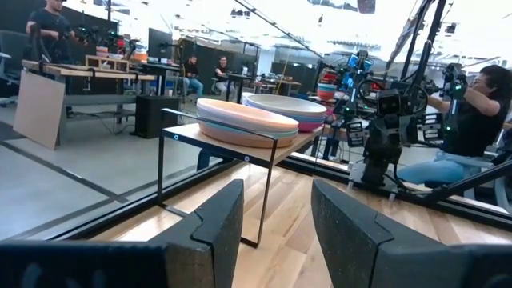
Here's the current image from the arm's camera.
**Question:** How much reach is still needed along the approach axis to get level with the peach-pink plate near 214,106?
**Answer:** roughly 30cm

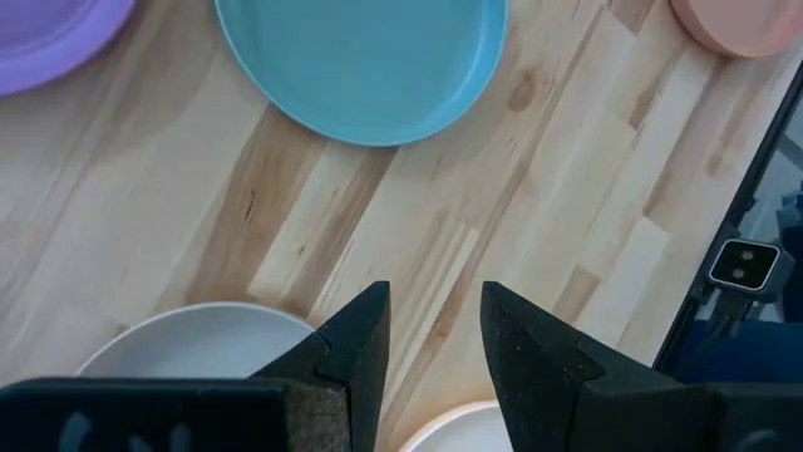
**Question:** How much reach is still needed along the approach axis to get level with the purple plate near 54,30?
**Answer:** roughly 14cm

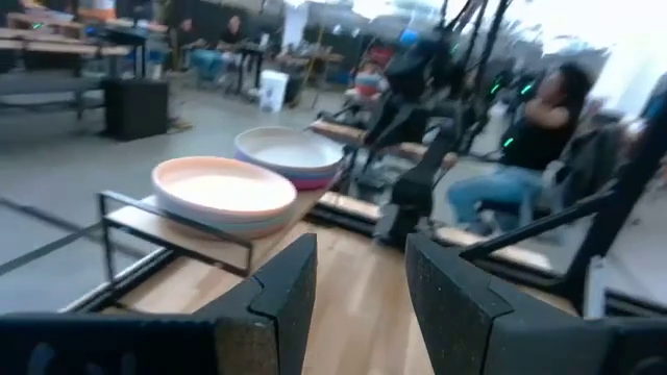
**Question:** How much reach is still needed along the approach axis to get level with the peach-pink plate near 223,188?
**Answer:** roughly 37cm

